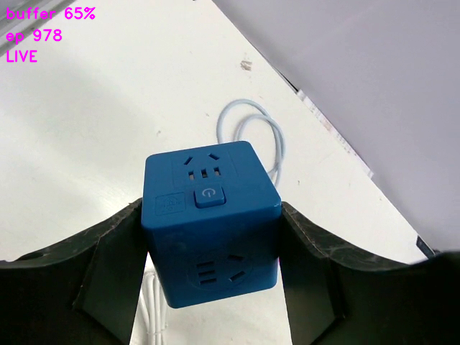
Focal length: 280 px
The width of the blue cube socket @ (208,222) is 2.2 inches.
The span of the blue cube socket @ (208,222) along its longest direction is 3.1 inches.
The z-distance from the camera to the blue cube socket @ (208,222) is 4.5 inches.
